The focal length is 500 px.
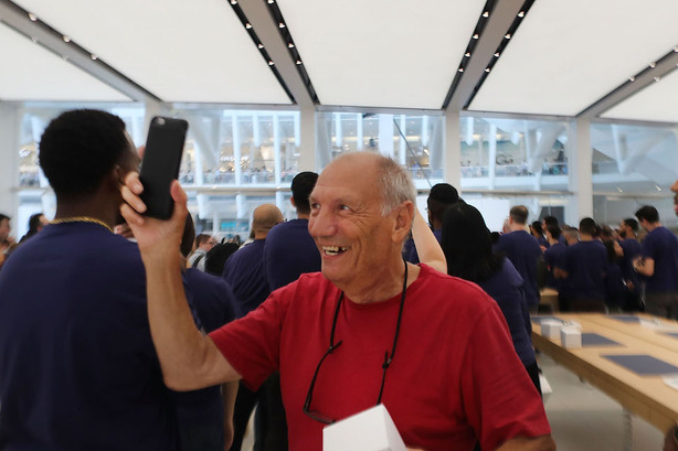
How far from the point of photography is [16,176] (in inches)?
452

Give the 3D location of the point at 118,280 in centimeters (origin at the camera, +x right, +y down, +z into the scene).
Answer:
(-48, 12, 112)

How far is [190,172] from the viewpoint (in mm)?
11376

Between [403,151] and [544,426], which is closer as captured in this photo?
[544,426]

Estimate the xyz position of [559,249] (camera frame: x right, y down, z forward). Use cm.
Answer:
(266, 29, 590)

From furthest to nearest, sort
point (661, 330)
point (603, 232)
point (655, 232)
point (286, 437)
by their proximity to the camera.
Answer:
point (603, 232)
point (655, 232)
point (661, 330)
point (286, 437)

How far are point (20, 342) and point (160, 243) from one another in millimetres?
404

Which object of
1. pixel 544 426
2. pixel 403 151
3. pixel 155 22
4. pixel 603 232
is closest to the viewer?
pixel 544 426

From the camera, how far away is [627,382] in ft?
7.97

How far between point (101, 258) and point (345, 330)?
56 cm

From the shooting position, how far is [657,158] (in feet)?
39.0

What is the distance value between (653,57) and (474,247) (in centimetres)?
706

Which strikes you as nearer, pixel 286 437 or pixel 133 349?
pixel 133 349

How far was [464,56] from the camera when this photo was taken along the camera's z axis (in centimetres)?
776

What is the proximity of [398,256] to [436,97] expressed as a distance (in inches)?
365

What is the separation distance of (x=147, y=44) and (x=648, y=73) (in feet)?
26.1

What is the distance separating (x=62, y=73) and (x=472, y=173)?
8.39 metres

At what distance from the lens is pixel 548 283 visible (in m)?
7.77

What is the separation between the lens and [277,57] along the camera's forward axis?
783cm

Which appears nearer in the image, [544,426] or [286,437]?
[544,426]

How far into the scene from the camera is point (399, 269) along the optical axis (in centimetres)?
122

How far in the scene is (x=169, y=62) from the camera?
819 centimetres

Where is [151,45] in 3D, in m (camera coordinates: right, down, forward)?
(-2.71, -2.62, 7.52)
